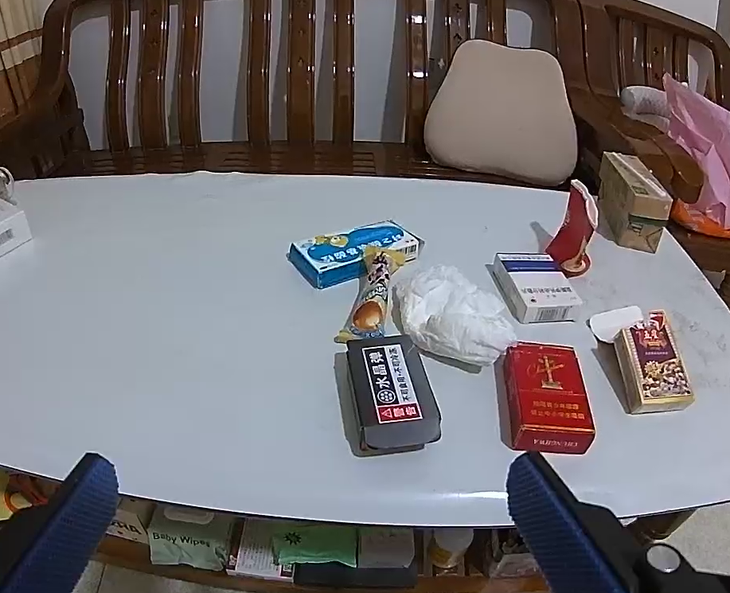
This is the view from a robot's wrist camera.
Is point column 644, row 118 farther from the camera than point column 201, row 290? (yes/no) Yes.
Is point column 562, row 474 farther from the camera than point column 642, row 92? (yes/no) No.
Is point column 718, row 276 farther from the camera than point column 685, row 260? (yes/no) Yes.
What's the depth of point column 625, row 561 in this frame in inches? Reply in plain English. Its depth is about 2.6 inches.
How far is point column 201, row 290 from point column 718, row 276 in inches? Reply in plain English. About 54.6 inches.
